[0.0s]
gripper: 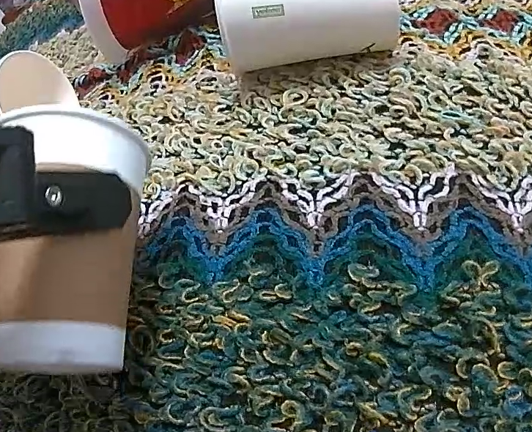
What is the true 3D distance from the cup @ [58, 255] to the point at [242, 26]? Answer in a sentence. The distance of the cup @ [58, 255] from the point at [242, 26] is about 5.3 in.
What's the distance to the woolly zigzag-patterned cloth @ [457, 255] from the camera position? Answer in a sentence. In this image, the depth of the woolly zigzag-patterned cloth @ [457, 255] is roughly 6.0 in.
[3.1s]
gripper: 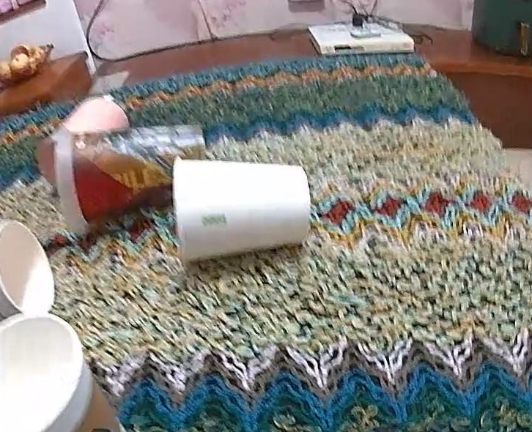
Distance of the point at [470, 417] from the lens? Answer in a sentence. In camera coordinates, the point at [470, 417] has a depth of 8.1 in.
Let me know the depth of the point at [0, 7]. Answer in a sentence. The point at [0, 7] appears at a camera distance of 55.8 in.
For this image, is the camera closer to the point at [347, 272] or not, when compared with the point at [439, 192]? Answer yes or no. Yes
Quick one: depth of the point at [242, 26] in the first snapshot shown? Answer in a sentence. Seen from the camera, the point at [242, 26] in the first snapshot shown lies at a depth of 7.9 in.
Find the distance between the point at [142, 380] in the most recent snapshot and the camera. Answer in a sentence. The z-distance from the camera to the point at [142, 380] in the most recent snapshot is 9.8 in.
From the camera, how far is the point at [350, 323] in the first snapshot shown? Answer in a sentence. The depth of the point at [350, 323] in the first snapshot shown is 5.9 in.
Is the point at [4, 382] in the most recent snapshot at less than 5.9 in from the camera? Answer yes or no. No
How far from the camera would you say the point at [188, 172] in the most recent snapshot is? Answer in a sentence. Looking through the camera, the point at [188, 172] in the most recent snapshot is about 11.2 in away.
